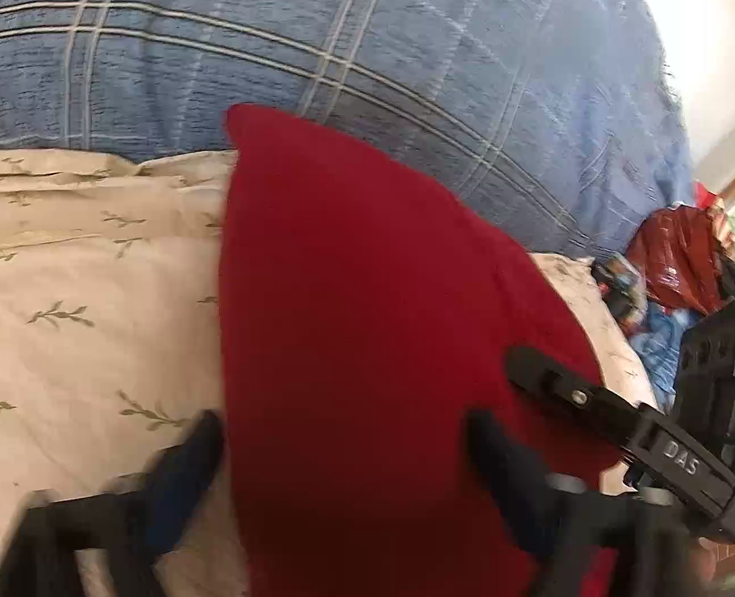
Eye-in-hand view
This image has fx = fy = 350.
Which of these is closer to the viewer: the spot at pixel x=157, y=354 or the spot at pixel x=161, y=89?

I'd say the spot at pixel x=157, y=354.

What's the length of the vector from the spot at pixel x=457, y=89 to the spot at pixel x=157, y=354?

~0.252 m

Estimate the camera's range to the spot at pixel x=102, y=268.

Its depth is about 0.111 m.

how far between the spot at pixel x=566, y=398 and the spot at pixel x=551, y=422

Estimated: 0.017 m.

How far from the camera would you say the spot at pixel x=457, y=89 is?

0.219 m, roughly.

